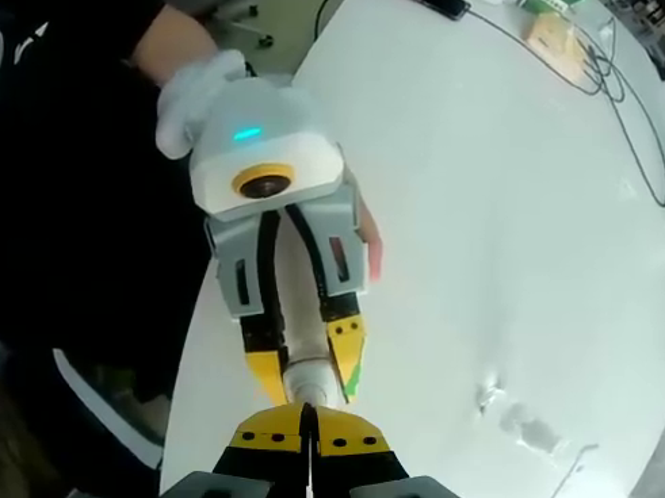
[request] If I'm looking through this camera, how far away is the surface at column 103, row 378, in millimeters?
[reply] about 251 millimeters
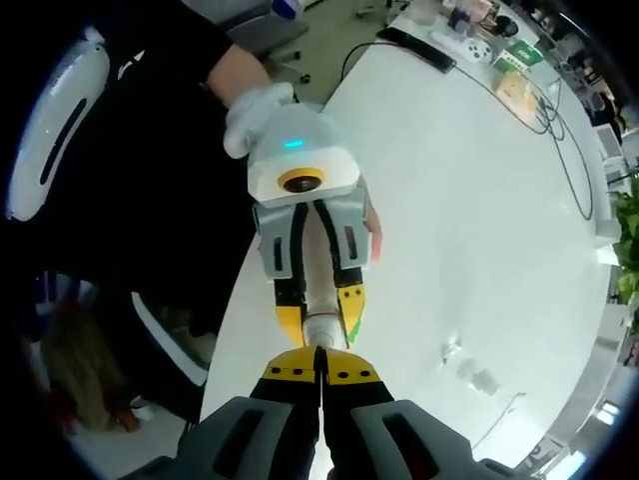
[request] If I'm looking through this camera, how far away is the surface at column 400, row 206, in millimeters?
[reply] about 240 millimeters
